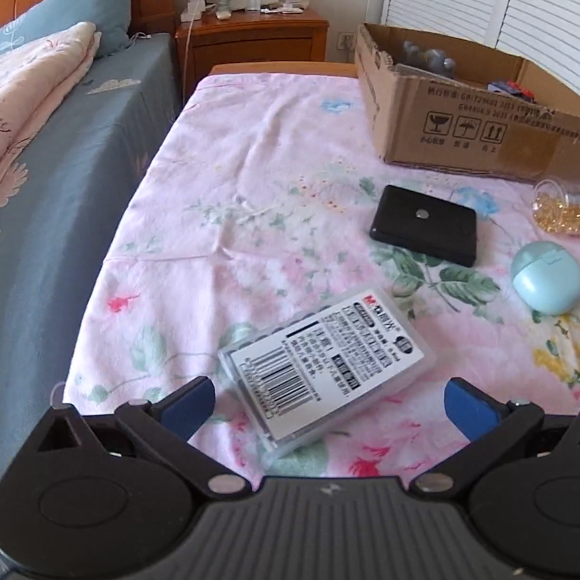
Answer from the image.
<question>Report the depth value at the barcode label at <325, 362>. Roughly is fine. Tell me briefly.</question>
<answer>Close to 0.16 m.</answer>
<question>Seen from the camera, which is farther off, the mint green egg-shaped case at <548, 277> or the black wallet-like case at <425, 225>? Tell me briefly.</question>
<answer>The farther one is the black wallet-like case.</answer>
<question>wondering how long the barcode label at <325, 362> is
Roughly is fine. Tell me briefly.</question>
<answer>Best guess, 0.08 m.</answer>
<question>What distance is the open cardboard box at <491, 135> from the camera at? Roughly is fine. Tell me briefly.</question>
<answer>I'd say 0.23 m.</answer>
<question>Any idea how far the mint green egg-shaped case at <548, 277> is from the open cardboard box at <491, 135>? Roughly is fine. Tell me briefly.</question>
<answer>Around 0.13 m.</answer>
